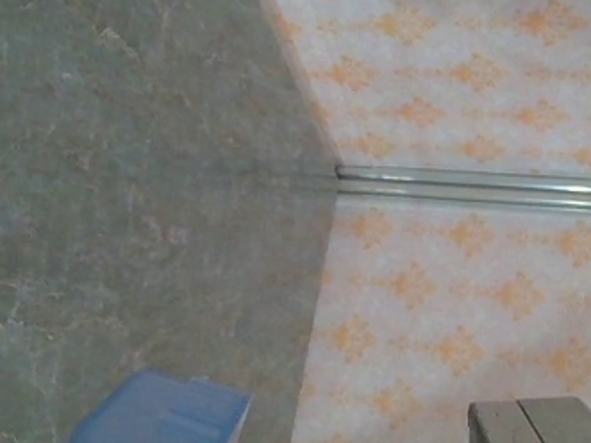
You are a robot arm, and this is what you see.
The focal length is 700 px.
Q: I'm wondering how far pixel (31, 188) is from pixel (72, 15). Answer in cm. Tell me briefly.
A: The vector from pixel (72, 15) to pixel (31, 188) has a length of 8.6 centimetres.
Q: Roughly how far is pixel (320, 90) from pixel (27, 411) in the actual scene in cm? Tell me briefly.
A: In the real scene, pixel (320, 90) and pixel (27, 411) are separated by 49.8 centimetres, point to point.
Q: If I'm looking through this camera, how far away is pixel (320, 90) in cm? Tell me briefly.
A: Pixel (320, 90) has a depth from the camera of 74.4 centimetres.
